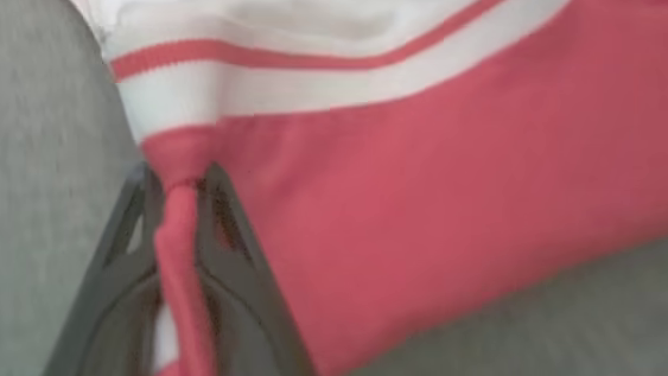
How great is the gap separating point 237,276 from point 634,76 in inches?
4.79

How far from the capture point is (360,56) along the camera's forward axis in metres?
0.148

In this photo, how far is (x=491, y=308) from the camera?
0.139 metres

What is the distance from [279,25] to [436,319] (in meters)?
0.076

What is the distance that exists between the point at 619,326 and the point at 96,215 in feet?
0.383

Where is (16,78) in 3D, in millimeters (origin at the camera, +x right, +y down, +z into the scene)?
(-85, -29, 141)

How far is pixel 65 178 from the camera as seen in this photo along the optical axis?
13.0 cm

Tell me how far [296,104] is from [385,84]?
24 mm

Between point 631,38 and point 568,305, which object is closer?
point 568,305

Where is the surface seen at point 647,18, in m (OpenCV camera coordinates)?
(0.079, -0.045, 0.170)

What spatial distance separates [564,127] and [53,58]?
129mm

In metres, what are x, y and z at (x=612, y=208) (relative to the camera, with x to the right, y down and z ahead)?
(0.057, 0.004, 0.142)

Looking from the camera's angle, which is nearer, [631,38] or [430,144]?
[430,144]

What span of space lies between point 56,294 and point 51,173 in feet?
0.101

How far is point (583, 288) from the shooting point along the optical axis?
14.6 centimetres

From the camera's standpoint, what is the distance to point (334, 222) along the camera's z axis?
0.126 m

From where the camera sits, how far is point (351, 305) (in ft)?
0.388

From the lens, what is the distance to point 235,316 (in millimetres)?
74

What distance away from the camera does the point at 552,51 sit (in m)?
0.158

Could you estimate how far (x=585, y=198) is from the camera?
141 mm
